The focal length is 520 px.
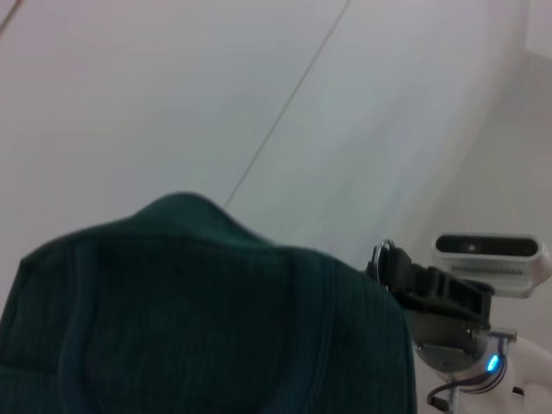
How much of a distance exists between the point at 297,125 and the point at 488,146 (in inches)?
44.14

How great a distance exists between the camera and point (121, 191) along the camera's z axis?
1.749 ft

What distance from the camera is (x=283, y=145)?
28.72 inches

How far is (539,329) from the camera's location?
1513 mm

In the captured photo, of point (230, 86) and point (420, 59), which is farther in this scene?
point (420, 59)

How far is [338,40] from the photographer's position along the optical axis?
718 millimetres

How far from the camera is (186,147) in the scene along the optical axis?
1.897ft

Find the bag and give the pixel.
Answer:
(199, 328)

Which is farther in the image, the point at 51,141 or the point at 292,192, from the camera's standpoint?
the point at 292,192

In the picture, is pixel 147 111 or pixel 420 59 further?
pixel 420 59

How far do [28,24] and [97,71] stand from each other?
0.071m

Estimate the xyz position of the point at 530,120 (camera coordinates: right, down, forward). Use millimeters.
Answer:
(801, -276, 1634)

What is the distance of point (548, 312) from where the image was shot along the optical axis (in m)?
1.516

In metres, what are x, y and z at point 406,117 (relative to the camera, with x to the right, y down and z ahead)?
(0.268, -0.182, 1.042)

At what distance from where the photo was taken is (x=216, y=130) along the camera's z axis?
1.978ft

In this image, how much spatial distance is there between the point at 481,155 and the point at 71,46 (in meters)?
1.475

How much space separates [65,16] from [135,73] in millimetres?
86

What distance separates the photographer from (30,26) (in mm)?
389
